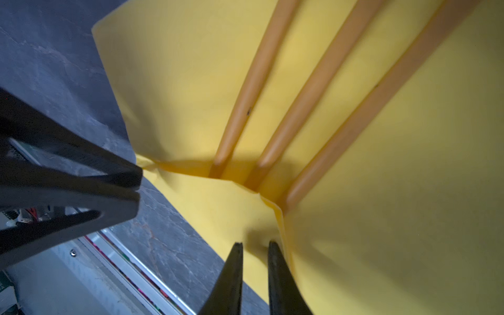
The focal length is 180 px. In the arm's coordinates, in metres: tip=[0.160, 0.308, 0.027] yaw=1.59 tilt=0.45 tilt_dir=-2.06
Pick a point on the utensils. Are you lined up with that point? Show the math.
Utensils: pixel (308, 90)
Going straight down, the gripper lands at: (257, 243)
Gap right in the picture ~ 0.021 m
Gap up in the picture ~ 0.078 m
Picture right, in the arm's axes = (cos(yaw), sin(yaw)) = (cos(1.59), sin(1.59)) = (-0.019, 1.000)
Picture up, in the arm's axes = (-sin(yaw), cos(yaw)) = (-1.000, -0.019)
Move = gap right * picture right + gap up * picture up = 0.021 * (-0.019, 1.000) + 0.078 * (-1.000, -0.019) = (-0.078, 0.020) m
Goal = tip + move = (0.160, 0.308) + (-0.078, 0.020) = (0.082, 0.328) m
Distance to move = sqrt((-0.078)**2 + 0.020**2) = 0.081 m
Lined up (within 0.02 m)? 0.081 >= 0.02, so no
